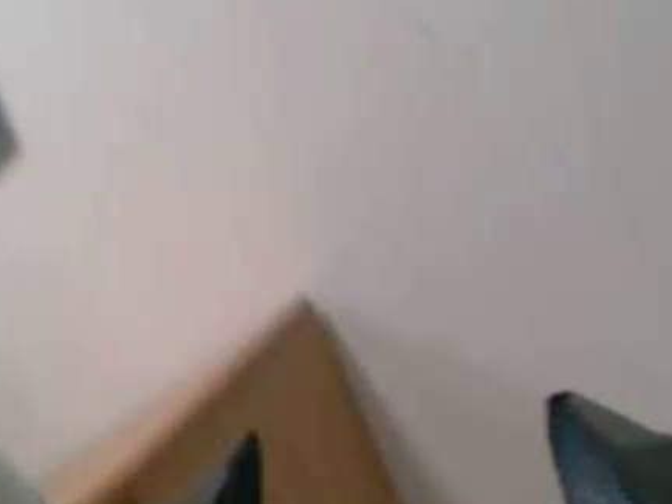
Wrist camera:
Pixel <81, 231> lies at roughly 782 millimeters from the camera.
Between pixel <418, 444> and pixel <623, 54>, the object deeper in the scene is pixel <418, 444>.
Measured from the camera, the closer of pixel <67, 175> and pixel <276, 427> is pixel <276, 427>.
